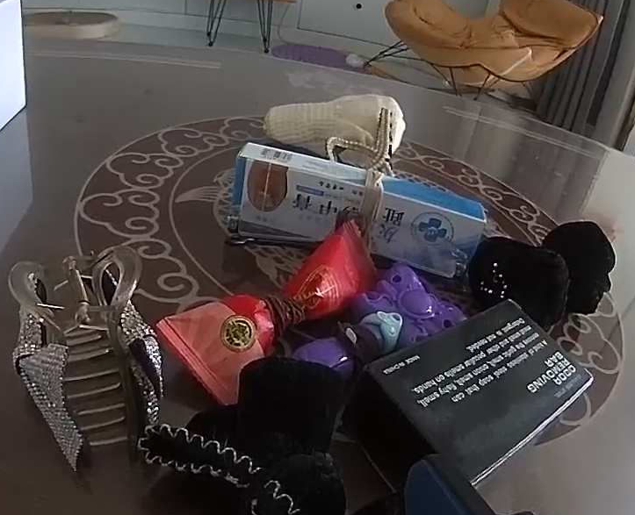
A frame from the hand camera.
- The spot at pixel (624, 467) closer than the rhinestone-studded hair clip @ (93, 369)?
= No
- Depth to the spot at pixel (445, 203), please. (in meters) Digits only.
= 0.285
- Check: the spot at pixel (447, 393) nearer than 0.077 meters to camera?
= No
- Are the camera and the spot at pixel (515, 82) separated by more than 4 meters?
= No
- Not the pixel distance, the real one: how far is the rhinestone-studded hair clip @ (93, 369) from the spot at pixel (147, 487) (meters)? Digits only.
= 0.047
